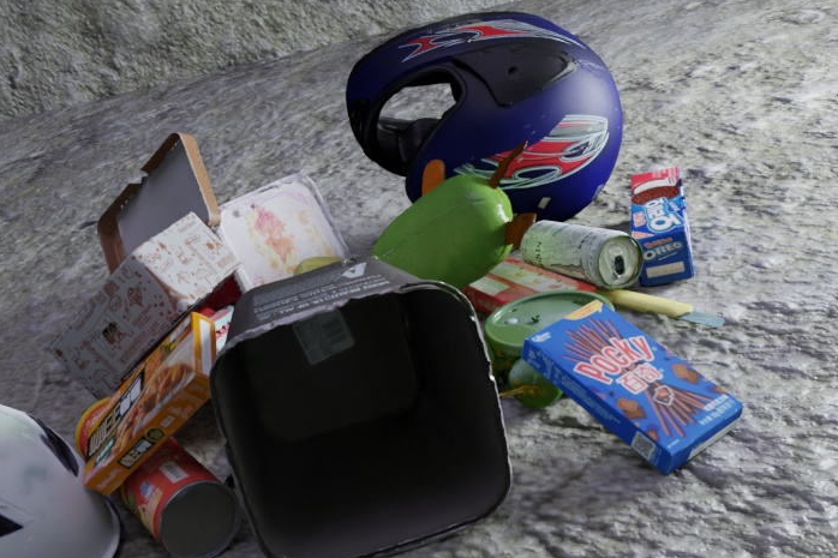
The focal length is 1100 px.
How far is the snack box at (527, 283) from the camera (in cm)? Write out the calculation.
Edge pixels: (476, 311), (592, 285)
Physical span ≈ 12.3 cm
Apparent span = √((592 - 476)² + (311 - 285)²) = 119 px
Distance from the camera = focal length · physical span / apparent span = 1100 · 12.3 / 119 = 113.7 cm
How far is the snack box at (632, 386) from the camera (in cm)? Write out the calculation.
Edge pixels: (557, 320), (710, 445)
Physical span ≈ 15.7 cm
Apparent span = √((710 - 557)² + (445 - 320)²) = 198 px
Distance from the camera = focal length · physical span / apparent span = 1100 · 15.7 / 198 = 87.2 cm
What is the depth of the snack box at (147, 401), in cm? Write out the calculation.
Edge pixels: (229, 323), (83, 472)
Physical span ≈ 16.6 cm
Apparent span = √((229 - 83)² + (472 - 323)²) = 209 px
Distance from the camera = focal length · physical span / apparent span = 1100 · 16.6 / 209 = 87.4 cm
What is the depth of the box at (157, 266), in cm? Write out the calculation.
Edge pixels: (212, 187), (63, 365)
Physical span ≈ 24.4 cm
Apparent span = √((212 - 63)² + (365 - 187)²) = 232 px
Distance from the camera = focal length · physical span / apparent span = 1100 · 24.4 / 232 = 115.7 cm
